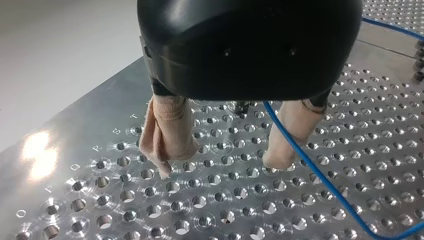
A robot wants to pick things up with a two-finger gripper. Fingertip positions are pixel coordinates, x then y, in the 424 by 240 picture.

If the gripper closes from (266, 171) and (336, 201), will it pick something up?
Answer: Yes

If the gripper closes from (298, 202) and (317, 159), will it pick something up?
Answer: Yes

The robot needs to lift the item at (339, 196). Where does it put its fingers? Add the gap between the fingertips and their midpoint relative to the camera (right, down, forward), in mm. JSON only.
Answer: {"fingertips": [[267, 158], [376, 212]], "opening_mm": 76, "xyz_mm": [69, 37, 203]}

